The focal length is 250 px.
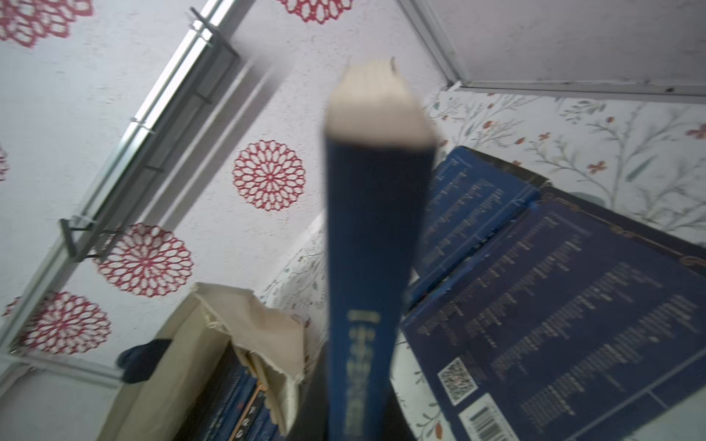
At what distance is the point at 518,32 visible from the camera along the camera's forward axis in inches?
15.20

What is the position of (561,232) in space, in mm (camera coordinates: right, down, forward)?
(178, 12, 207)

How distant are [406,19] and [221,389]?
730mm

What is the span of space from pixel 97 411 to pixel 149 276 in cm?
38.9

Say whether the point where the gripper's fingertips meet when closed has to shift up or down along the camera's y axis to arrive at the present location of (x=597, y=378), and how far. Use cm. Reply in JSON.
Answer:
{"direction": "down", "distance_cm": 4.4}

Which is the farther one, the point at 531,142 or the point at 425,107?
the point at 425,107

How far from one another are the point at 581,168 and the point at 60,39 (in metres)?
0.789

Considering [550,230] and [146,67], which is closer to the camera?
[550,230]

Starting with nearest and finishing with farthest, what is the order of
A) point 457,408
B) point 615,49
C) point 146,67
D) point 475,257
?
point 457,408, point 475,257, point 615,49, point 146,67

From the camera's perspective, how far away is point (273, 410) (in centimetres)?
33.0

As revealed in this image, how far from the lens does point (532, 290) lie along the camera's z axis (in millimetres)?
200

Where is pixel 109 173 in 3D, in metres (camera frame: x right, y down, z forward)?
(-0.485, -0.080, 0.495)

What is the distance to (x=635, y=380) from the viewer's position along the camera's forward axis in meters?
0.144

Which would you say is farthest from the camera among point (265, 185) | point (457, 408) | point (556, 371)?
point (265, 185)

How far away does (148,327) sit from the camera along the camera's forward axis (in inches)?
27.70

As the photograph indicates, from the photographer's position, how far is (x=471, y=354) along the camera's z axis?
8.16 inches

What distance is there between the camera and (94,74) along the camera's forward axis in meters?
0.451

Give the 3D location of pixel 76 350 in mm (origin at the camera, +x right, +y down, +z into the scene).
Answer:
(-755, 347, 680)

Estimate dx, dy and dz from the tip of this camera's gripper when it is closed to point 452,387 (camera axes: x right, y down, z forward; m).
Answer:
(0.084, 0.083, 0.110)

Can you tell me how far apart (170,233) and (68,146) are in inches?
9.32

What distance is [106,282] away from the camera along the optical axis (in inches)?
24.46

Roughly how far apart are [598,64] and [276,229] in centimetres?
67.0

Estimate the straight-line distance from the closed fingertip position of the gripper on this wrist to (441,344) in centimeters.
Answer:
16.8

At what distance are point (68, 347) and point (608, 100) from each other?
121.0cm

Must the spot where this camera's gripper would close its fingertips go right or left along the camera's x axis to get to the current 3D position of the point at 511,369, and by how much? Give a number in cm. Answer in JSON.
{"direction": "right", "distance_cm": 12.0}

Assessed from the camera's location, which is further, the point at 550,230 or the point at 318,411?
the point at 550,230

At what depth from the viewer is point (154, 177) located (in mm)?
456
